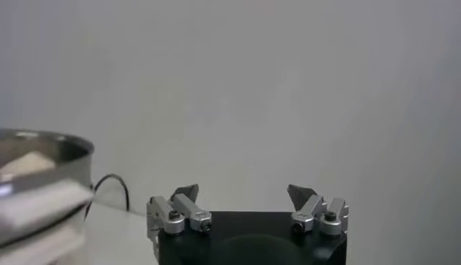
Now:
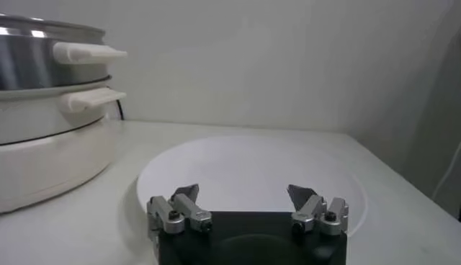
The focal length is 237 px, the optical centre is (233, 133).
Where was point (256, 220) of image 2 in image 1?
on the gripper
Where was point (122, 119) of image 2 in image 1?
[128, 209]
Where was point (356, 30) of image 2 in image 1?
[414, 153]
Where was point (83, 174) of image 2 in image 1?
out of view
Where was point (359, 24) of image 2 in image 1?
[418, 147]
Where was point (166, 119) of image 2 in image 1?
hidden
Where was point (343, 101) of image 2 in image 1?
[395, 241]
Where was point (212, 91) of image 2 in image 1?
[225, 197]
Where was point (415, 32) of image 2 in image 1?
out of view
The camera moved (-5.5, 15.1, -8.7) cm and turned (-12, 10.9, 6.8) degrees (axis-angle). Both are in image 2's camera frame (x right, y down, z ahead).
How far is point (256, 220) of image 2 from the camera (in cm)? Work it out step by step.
Same point in image 1: it moves with the camera, so can't triangulate
Depth ≈ 15.6 cm
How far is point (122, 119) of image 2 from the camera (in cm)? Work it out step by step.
Same point in image 1: (128, 209)
Lens distortion: small
With the camera's turn undone = (128, 209) rotated by (12, -10.9, -6.8) degrees = (84, 177)
Parallax in y = 177 - 119 = 58 px
Pixels from centre = 177 - 133 = 44 px
Depth = (focal length * move down - pixels from centre * move ahead) / parallax = (237 * 15.1 - 44 * (-8.7)) / 58 = (3578.7 - (-382.8)) / 58 = 3961.5 / 58 = 68.3 cm
